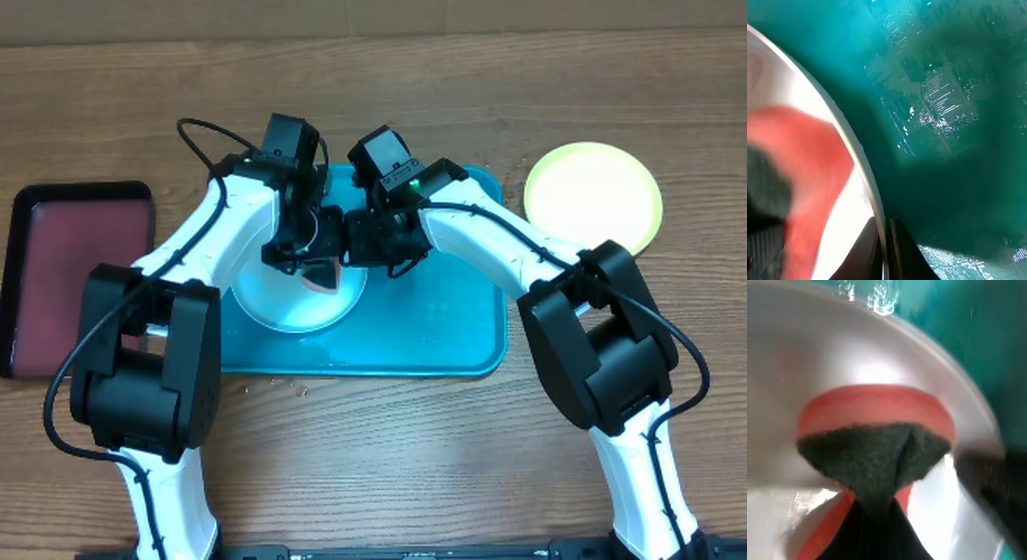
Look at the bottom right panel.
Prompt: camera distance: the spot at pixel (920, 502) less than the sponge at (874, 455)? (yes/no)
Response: No

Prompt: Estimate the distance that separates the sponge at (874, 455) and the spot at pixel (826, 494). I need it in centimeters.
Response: 2.9 centimeters

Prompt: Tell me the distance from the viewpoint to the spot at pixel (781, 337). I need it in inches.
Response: 3.2 inches

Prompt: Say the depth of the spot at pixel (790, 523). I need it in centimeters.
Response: 10.2 centimeters

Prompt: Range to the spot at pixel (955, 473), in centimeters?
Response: 11.8 centimeters

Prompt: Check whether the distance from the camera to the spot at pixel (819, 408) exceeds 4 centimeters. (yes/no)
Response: Yes

